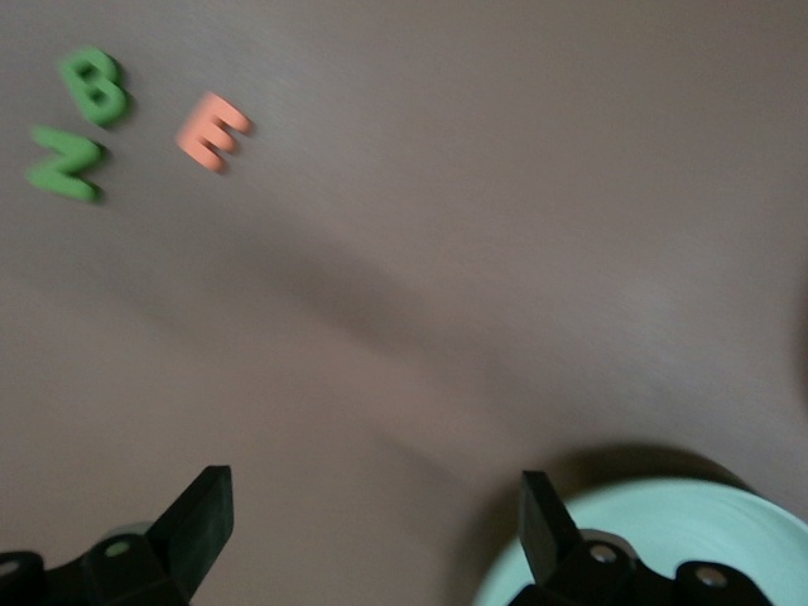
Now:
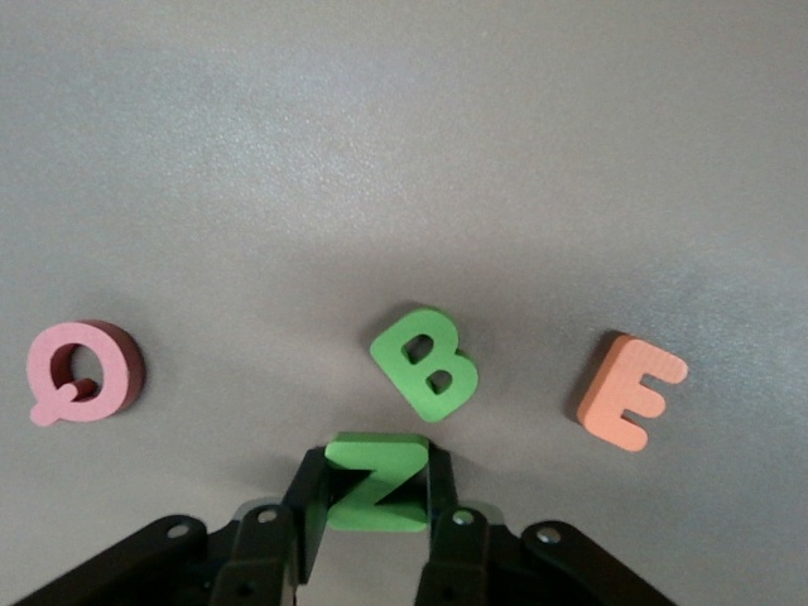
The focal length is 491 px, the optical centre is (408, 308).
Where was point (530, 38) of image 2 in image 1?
out of view
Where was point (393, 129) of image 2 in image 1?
out of view
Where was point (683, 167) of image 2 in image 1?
out of view
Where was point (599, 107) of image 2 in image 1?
out of view
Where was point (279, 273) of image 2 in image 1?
out of view
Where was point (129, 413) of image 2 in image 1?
out of view
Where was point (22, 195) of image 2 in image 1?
out of view
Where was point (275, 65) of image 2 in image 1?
out of view
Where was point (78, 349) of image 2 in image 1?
out of view
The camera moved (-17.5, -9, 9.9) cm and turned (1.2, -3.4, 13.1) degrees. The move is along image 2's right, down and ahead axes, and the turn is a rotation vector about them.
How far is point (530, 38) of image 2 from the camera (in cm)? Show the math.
Same point in image 1: out of view, so can't triangulate
Estimated depth: about 13.7 cm
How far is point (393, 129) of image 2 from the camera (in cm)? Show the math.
Same point in image 1: out of view, so can't triangulate
Estimated depth: about 14.2 cm
